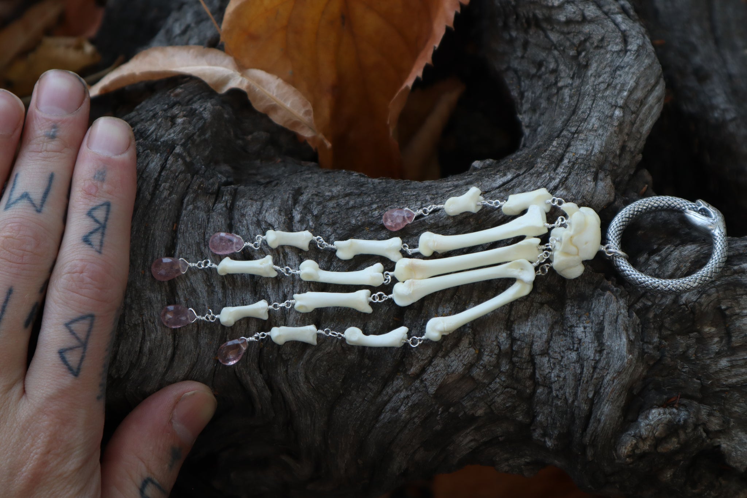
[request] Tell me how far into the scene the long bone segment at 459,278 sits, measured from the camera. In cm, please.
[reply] 22 cm
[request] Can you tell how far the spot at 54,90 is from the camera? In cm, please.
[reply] 22 cm
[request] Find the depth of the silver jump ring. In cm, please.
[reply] 22 cm
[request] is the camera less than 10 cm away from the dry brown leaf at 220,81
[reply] No
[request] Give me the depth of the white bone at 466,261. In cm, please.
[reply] 22 cm
